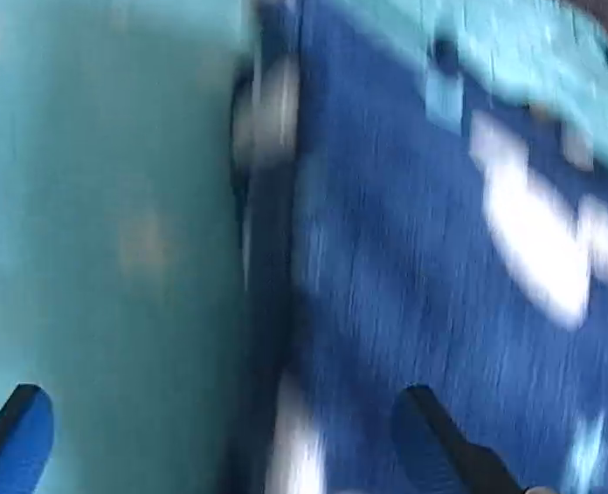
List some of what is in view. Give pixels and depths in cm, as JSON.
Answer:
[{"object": "bed", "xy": [87, 246], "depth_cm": 16.6}, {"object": "turquoise star-print quilt", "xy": [70, 194], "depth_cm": 17.7}]

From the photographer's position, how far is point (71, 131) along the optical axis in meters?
0.194

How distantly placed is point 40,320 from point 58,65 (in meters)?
0.130

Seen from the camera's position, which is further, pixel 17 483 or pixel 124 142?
pixel 124 142

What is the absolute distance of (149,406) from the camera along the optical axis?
14.3 cm

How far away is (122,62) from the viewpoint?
0.228 metres

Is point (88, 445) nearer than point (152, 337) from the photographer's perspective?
Yes

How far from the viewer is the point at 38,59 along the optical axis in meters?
0.215

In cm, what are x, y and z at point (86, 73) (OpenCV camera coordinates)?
(-9.4, -7.8, 21.8)

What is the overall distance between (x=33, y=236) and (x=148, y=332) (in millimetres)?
51

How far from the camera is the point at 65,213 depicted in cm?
17.1

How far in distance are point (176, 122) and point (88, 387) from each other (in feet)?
0.390

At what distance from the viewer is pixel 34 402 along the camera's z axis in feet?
0.312

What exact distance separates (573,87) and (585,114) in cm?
4.4

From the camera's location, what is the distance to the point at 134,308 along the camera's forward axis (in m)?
0.159

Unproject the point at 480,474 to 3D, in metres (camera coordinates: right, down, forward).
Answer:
(0.032, 0.039, 0.085)

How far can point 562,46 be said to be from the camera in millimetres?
695
